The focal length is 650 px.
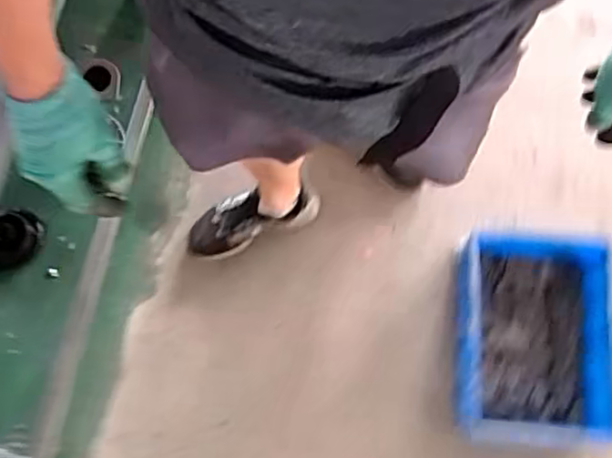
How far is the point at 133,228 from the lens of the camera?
140.6 centimetres

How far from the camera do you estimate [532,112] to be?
4.822ft

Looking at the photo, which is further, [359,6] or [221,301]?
[221,301]

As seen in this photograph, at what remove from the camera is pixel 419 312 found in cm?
141.9

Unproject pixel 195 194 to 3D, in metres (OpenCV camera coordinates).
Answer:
(-0.244, -0.077, 1.442)

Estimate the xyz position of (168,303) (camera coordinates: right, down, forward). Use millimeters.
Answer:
(-285, 154, 1365)

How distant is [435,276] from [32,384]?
0.869 meters

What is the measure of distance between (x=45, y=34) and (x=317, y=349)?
997 millimetres

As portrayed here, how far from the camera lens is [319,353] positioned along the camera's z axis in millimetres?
1382

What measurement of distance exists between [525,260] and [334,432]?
1.771 ft

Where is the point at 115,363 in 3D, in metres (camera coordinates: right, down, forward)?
(-0.388, 0.274, 1.351)

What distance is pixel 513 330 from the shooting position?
4.508 feet

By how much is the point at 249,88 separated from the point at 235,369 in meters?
0.894

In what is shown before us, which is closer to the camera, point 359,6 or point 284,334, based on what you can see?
point 359,6

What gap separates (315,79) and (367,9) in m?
0.145

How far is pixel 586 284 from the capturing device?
1.373 metres

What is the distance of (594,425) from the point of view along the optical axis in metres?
1.275

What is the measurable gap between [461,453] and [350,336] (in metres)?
0.329

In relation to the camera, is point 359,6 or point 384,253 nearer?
point 359,6

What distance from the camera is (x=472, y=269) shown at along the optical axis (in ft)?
4.167

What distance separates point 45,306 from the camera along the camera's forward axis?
138.3cm
